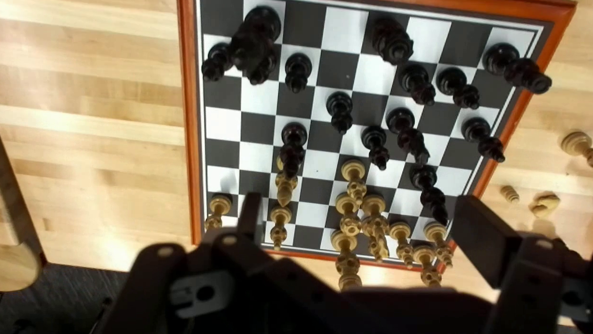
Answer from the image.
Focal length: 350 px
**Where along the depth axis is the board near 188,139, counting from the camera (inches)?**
16.5 in

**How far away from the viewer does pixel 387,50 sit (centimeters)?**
28.7 cm

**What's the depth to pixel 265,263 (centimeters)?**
9.9 cm

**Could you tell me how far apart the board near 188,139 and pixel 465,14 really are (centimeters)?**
32.2 cm

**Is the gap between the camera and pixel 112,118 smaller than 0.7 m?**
yes

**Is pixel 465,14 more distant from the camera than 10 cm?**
yes

